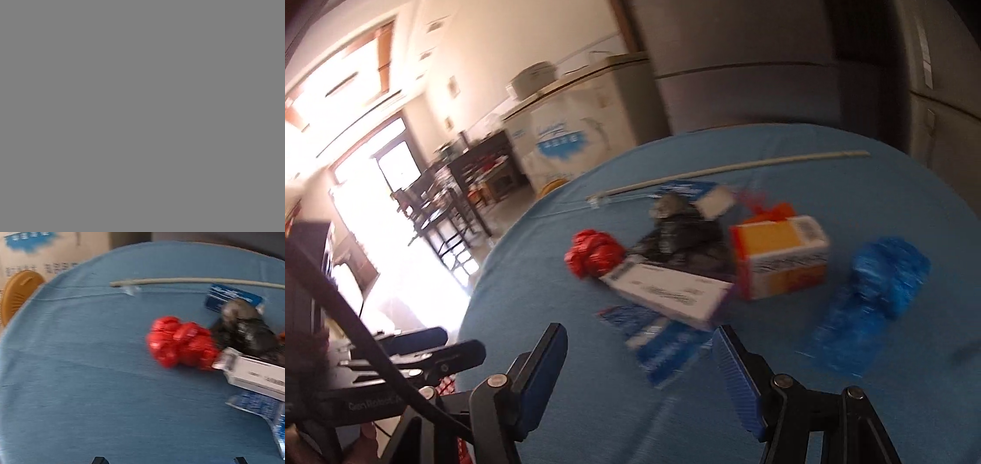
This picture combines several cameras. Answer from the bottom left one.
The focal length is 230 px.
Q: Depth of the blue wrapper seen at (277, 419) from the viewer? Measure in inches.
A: Around 7.1 inches.
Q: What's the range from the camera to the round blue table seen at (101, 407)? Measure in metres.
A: Around 0.227 metres.
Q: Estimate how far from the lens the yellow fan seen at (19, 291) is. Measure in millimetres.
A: Around 959 millimetres.
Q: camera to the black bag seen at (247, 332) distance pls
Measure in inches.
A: Around 10.3 inches.
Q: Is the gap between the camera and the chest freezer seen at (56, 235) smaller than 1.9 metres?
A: Yes.
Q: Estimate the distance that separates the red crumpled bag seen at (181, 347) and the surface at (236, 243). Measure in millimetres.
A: Around 672 millimetres.
